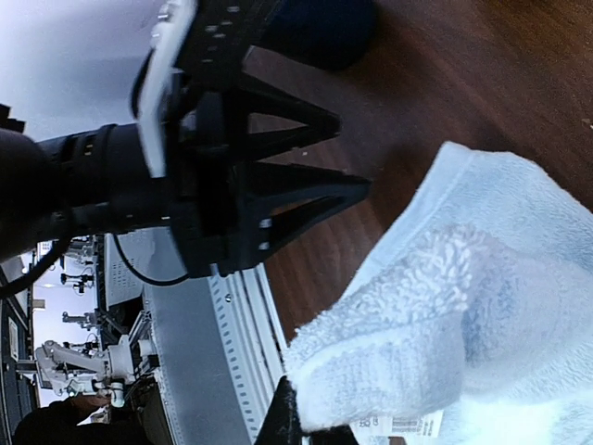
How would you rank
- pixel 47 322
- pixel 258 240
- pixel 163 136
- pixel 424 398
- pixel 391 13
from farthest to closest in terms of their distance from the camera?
pixel 47 322 → pixel 391 13 → pixel 258 240 → pixel 163 136 → pixel 424 398

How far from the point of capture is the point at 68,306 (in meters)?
2.54

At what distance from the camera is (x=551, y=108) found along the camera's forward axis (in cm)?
12.0

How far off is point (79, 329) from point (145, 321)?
2.61m

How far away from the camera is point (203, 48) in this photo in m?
0.09

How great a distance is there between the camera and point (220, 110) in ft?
0.46

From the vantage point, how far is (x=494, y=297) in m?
0.08

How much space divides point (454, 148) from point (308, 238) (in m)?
0.15

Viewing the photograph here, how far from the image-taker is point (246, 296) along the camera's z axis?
0.33 metres

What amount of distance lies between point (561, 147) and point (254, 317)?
0.30 m

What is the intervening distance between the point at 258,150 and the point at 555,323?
0.587 feet

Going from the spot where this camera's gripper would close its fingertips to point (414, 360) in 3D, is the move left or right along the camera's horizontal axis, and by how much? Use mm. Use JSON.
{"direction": "right", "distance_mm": 27}

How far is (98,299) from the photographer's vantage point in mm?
2636

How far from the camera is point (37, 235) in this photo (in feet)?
0.32

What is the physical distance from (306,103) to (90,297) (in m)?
3.56

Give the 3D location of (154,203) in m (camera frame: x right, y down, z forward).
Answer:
(-0.069, -0.008, 0.137)

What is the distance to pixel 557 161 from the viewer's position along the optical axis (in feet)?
0.39

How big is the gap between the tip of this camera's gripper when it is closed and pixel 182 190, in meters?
0.09

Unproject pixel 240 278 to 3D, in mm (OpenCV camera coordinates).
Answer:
(-68, 65, 344)

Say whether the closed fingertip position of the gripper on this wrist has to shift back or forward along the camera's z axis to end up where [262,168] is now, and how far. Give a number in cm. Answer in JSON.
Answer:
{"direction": "forward", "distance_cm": 4.0}

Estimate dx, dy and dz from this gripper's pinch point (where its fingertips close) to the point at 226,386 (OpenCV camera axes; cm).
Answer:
(-9.7, 15.8, 26.6)

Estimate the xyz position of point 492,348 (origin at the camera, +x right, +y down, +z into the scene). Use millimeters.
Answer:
(63, 42, 84)

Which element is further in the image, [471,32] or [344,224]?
[344,224]

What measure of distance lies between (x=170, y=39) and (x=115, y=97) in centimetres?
46.4

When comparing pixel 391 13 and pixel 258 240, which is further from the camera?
pixel 391 13

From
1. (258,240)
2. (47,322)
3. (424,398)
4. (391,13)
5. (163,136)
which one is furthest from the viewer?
(47,322)

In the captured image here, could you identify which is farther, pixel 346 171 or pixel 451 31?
pixel 346 171
